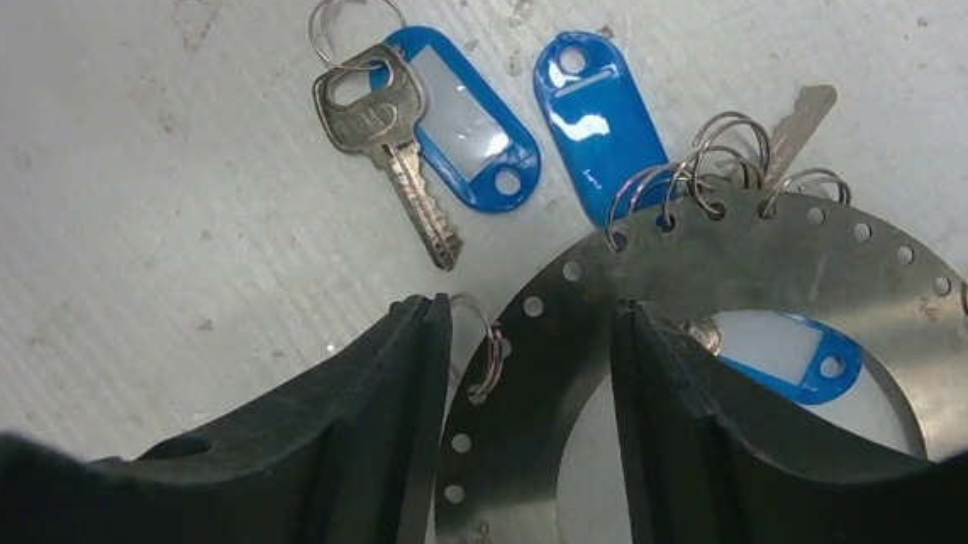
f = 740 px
The blue tag seen at (x=590, y=100) lies roughly 5.3 centimetres from the fingertips.
